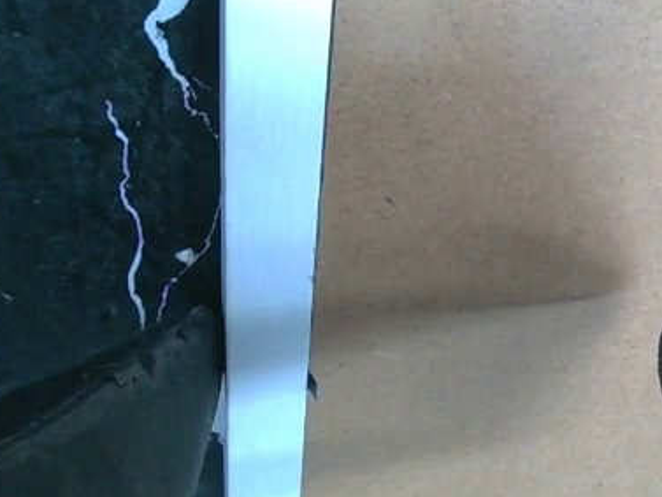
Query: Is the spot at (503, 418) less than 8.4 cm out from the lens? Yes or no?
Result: no
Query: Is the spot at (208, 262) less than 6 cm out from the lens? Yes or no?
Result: no
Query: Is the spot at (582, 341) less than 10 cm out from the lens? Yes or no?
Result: no
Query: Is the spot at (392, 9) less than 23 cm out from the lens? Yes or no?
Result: yes
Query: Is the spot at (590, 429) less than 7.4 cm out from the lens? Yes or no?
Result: no
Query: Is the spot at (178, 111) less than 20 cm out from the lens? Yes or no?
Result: yes
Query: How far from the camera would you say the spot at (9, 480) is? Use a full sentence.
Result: From where the picture was taken, the spot at (9, 480) is about 8.3 cm away.
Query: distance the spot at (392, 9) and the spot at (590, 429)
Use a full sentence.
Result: Measured point to point, the spot at (392, 9) and the spot at (590, 429) are 11.6 cm apart.
